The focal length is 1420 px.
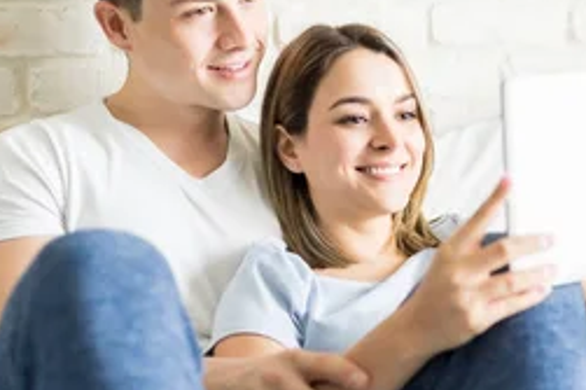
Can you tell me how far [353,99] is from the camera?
1.56 meters

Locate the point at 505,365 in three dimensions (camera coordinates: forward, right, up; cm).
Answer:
(104, 16, -13)

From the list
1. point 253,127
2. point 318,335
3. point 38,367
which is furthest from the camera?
point 253,127

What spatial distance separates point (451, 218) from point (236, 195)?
0.83 ft

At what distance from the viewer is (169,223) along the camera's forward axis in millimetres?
1624

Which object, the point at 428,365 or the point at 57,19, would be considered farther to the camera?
the point at 57,19

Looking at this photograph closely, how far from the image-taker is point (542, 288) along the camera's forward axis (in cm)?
108

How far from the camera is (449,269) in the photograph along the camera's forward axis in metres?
1.09

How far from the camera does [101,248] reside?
0.98 metres

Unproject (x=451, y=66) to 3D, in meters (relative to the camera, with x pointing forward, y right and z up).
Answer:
(2.08, 0.23, 0.19)

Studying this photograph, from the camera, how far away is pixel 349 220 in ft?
5.24

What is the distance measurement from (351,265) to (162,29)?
0.34 metres

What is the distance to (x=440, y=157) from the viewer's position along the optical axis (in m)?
1.90

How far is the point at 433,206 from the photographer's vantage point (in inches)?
72.2

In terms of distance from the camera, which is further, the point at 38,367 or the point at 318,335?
the point at 318,335

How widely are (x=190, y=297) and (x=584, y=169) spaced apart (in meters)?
0.59

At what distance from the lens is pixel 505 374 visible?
1028mm

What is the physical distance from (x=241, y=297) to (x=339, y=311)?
4.1 inches

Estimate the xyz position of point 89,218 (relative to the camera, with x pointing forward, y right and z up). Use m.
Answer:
(1.62, -0.22, -0.03)

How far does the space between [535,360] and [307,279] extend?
1.60 ft

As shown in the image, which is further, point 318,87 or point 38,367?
point 318,87

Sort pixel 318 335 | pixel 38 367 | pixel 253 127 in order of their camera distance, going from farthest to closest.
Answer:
pixel 253 127 > pixel 318 335 > pixel 38 367

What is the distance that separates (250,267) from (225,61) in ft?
0.88
